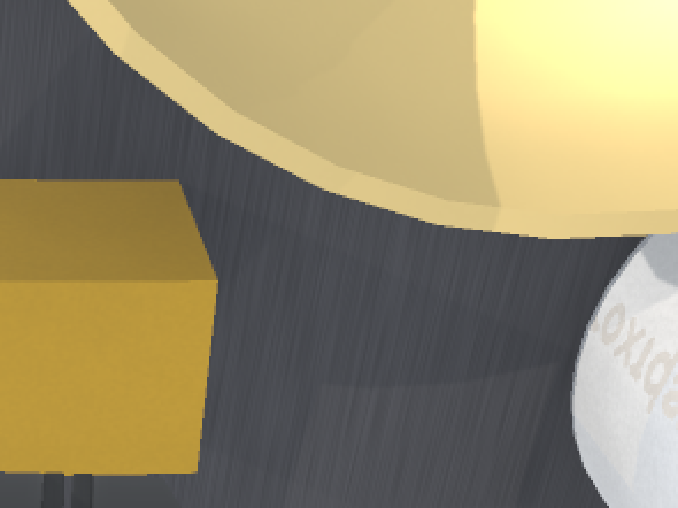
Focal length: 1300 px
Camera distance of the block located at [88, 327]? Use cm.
14.8 centimetres
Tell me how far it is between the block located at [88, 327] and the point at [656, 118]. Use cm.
7.1 centimetres
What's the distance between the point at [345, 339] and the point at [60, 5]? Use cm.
6.6 centimetres
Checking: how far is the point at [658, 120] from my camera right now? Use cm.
15.9 centimetres
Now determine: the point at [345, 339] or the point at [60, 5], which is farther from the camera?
the point at [345, 339]
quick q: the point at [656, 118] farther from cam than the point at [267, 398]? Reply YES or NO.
NO
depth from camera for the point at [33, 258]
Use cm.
14.8 centimetres
